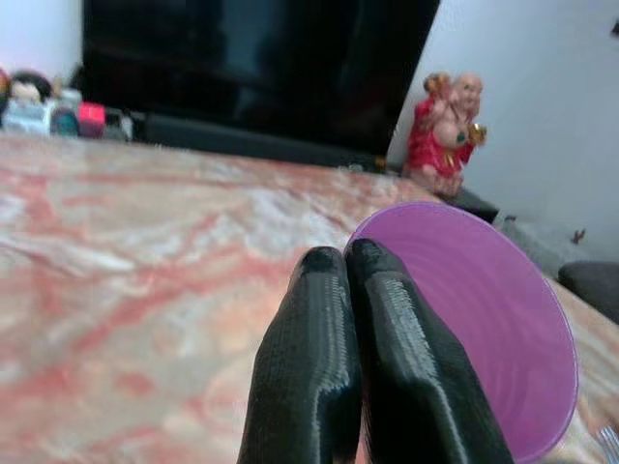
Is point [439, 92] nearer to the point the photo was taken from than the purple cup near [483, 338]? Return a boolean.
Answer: False
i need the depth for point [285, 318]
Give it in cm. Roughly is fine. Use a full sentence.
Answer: The distance from the camera to point [285, 318] is 7 centimetres.
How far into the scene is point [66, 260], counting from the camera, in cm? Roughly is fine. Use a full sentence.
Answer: Looking through the camera, point [66, 260] is about 36 centimetres away.
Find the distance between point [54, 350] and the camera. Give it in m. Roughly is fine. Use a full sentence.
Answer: The depth of point [54, 350] is 0.27 metres.
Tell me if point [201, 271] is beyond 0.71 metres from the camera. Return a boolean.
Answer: False
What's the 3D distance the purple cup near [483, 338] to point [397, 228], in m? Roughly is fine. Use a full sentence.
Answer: The distance separating the purple cup near [483, 338] and point [397, 228] is roughly 0.05 metres.
